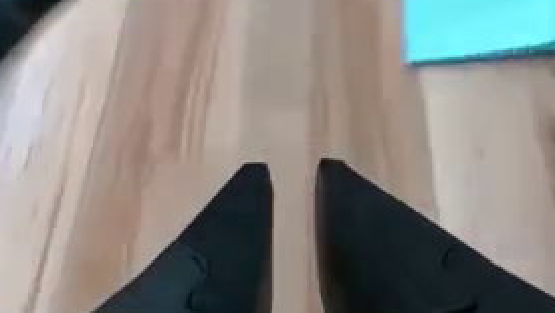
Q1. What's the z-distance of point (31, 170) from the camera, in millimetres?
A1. It's roughly 329 millimetres from the lens.

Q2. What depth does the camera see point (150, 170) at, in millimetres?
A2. It's 313 millimetres away.

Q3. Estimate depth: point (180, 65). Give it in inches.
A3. Around 13.5 inches.

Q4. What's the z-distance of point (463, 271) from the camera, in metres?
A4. I'd say 0.071 metres.

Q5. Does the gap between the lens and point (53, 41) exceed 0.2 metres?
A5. yes

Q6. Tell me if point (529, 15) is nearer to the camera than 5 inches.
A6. no

